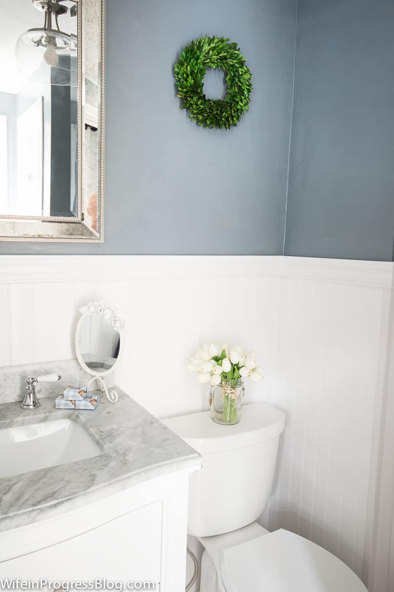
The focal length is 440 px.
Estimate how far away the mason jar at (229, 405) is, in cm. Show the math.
Endpoints: (227, 381), (227, 425)
True size ≈ 15.5 cm
Apparent size = 425 - 381 = 44 px
Depth = focal length * true size / apparent size = 440 * 15.5 / 44 = 155.0 cm
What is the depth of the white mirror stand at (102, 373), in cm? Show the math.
Endpoints: (96, 302), (87, 389)
True size ≈ 27.0 cm
Apparent size = sqrt((96 - 87)^2 + (389 - 302)^2) = 87 px
Depth = focal length * true size / apparent size = 440 * 27.0 / 87 = 136.6 cm
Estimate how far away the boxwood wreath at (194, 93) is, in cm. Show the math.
Endpoints: (213, 35), (212, 129)
True size ≈ 32.7 cm
Apparent size = sqrt((213 - 212)^2 + (129 - 35)^2) = 94 px
Depth = focal length * true size / apparent size = 440 * 32.7 / 94 = 153.1 cm
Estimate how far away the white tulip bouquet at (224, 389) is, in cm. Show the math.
Endpoints: (225, 344), (225, 425)
True size ≈ 28.2 cm
Apparent size = 425 - 344 = 81 px
Depth = focal length * true size / apparent size = 440 * 28.2 / 81 = 153.2 cm
